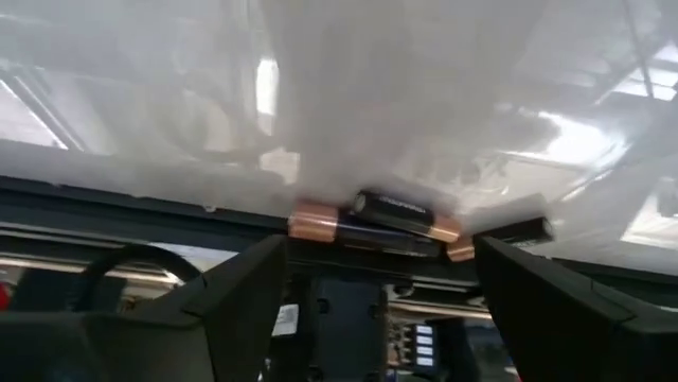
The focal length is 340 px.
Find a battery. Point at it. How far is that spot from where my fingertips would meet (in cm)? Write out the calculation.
Where the fingertips would meet: pixel (374, 254), depth ≈ 11.0 cm
Battery: pixel (379, 208), depth ≈ 12.5 cm
Ahead = object depth − fingertip depth = 12.5 − 11.0 = 1.5 cm
Right of the fingertips ≈ 0.4 cm
Down from the fingertips ≈ -1.4 cm
Distance = √(ahead² + right² + down²) = √(1.5² + 0.4² + (-1.4)²) = 2.1 cm
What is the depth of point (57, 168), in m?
0.129
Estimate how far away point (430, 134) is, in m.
0.096
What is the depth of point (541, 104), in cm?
8.3
